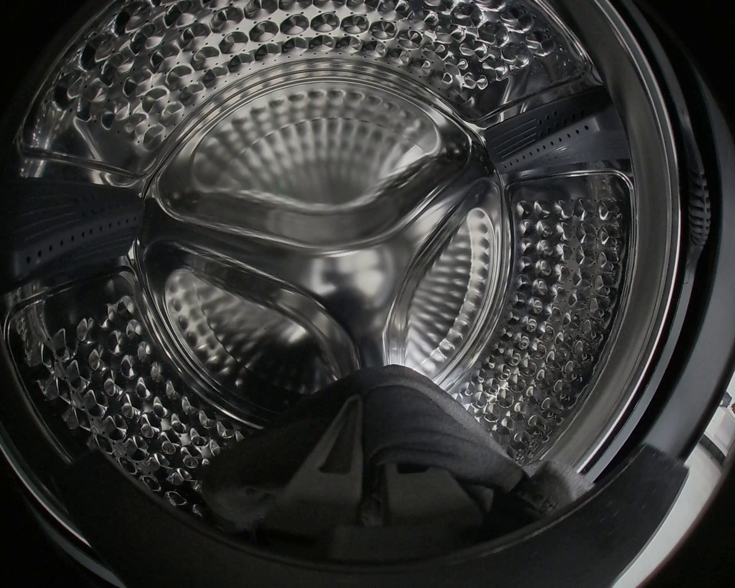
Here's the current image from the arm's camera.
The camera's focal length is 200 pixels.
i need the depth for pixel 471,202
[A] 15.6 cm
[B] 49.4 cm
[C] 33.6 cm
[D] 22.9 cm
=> D
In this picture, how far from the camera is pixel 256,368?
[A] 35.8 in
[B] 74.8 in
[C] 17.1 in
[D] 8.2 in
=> D
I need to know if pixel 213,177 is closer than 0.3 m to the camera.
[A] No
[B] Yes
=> B
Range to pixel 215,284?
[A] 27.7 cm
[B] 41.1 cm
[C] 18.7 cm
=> C
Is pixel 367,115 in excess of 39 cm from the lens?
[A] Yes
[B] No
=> B
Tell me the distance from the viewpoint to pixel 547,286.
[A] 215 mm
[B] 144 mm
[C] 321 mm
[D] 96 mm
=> A
